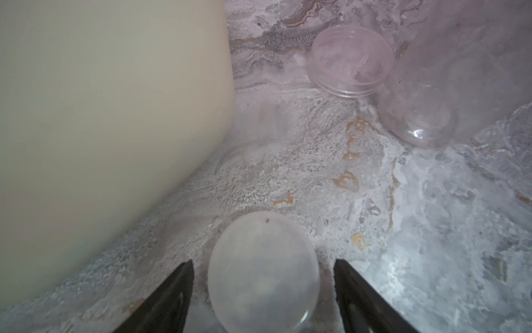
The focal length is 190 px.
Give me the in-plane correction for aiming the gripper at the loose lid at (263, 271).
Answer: Left 0.0 cm, down 0.7 cm
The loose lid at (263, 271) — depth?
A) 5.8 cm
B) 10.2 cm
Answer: B
